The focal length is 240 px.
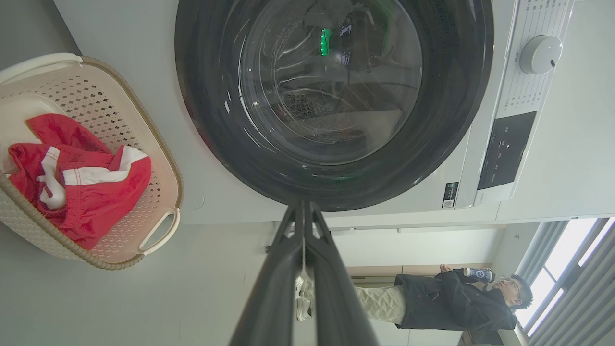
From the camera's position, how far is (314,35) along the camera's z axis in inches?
15.37

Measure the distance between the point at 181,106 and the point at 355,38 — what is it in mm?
328

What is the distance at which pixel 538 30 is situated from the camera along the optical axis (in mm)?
360

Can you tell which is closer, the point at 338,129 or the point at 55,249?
the point at 55,249

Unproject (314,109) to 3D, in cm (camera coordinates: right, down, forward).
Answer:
(1.6, -11.4, 44.9)

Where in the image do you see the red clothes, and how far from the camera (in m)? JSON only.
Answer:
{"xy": [81, 187], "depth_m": 0.309}

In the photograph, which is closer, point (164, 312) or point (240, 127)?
point (240, 127)

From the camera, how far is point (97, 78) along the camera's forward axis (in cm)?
34.0

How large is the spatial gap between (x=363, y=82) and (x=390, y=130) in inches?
3.94

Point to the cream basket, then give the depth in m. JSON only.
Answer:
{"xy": [143, 124], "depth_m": 0.406}

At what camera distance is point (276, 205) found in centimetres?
53.5

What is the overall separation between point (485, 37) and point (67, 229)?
23.44 inches

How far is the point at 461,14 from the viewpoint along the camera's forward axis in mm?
283

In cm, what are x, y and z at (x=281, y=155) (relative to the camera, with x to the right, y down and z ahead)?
(-4.9, -2.6, 45.2)

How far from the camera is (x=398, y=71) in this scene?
15.31 inches

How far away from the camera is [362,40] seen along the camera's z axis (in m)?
0.383

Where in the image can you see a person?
(447,300)

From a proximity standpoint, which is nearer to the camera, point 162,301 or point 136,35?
point 136,35

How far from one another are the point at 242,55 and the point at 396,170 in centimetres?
32.6

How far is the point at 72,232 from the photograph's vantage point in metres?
0.312
